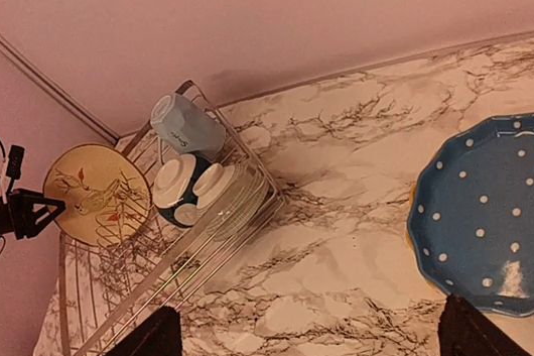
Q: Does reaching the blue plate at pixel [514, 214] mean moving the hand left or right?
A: Confirmed: right.
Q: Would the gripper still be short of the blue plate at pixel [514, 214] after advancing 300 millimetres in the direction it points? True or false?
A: false
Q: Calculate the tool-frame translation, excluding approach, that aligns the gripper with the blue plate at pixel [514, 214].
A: Move the gripper 184 millimetres right and 78 millimetres down.
